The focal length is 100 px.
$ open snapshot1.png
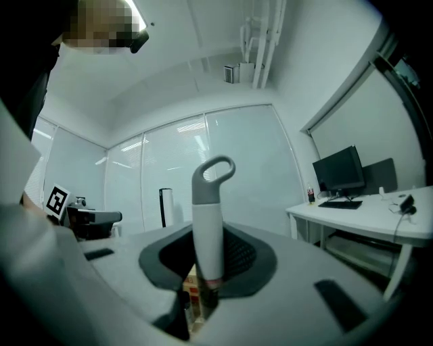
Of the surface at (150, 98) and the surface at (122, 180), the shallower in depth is the surface at (122, 180).
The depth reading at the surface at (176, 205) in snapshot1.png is 1.26m.
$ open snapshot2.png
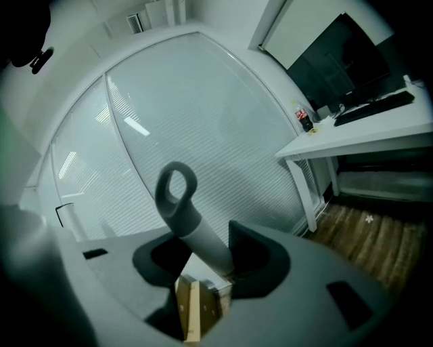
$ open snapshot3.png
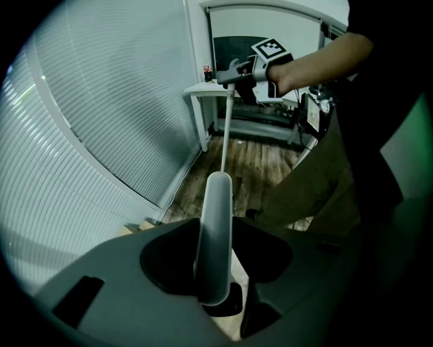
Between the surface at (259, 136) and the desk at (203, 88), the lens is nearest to the desk at (203, 88).
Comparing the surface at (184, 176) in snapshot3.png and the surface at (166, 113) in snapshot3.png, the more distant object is the surface at (184, 176) in snapshot3.png.
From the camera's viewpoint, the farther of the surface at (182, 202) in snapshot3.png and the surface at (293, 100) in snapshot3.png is the surface at (182, 202) in snapshot3.png.
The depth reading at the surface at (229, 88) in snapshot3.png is 0.23m.
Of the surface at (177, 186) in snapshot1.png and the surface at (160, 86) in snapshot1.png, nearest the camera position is the surface at (177, 186) in snapshot1.png.
